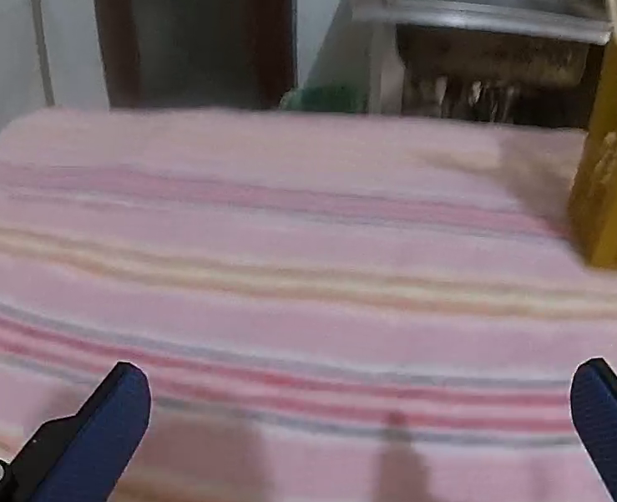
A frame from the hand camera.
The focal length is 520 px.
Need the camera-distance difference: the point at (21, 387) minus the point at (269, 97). -1406 mm
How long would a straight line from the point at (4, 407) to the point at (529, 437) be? 234 mm
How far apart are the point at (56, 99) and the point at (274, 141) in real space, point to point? 1595 mm
